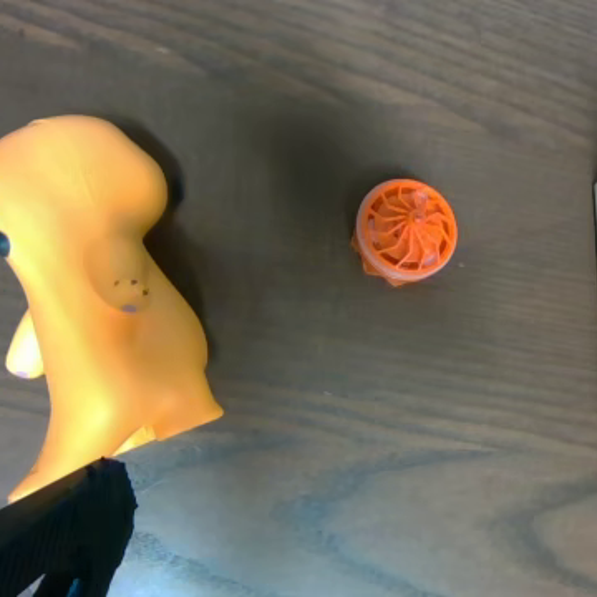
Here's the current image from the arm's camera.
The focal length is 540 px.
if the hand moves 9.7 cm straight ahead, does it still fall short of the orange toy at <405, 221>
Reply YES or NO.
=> YES.
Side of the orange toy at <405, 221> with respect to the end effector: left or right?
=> Right.
